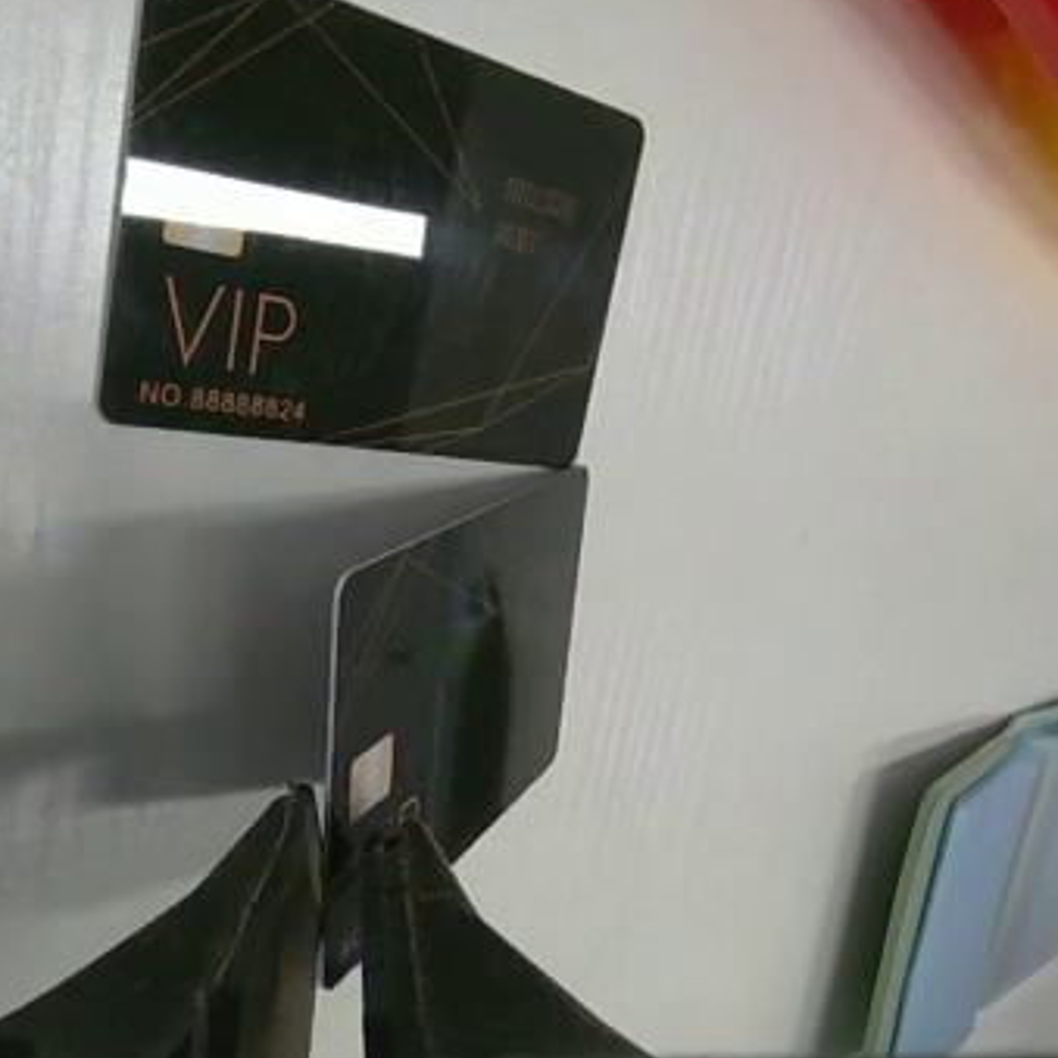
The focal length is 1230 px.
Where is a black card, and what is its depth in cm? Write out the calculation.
Location: (366, 254)
Edges: (341, 443), (399, 26)
Span in the image = √((399 - 341)² + (443 - 26)²) = 421 px
True span ≈ 5.4 cm
Depth = focal length × true span / span in the image = 1230 × 5.4 / 421 = 15.8 cm
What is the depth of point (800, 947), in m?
0.31
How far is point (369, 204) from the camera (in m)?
0.16
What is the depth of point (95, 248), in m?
0.14
